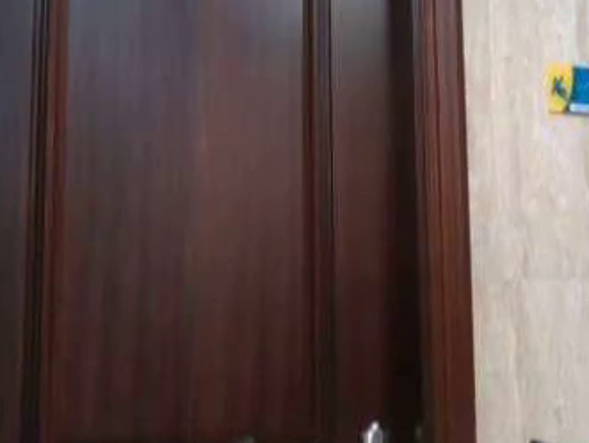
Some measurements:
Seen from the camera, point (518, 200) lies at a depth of 87.6 cm.
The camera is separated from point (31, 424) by 85.1 cm.
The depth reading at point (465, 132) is 86.2 cm.
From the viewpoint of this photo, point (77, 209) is 89.0 cm away.
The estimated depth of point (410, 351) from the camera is 88.5 cm.
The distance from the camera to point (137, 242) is 89.8 cm.
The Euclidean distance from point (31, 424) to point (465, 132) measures 70.0 cm.
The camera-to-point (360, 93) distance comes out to 96.5 cm.
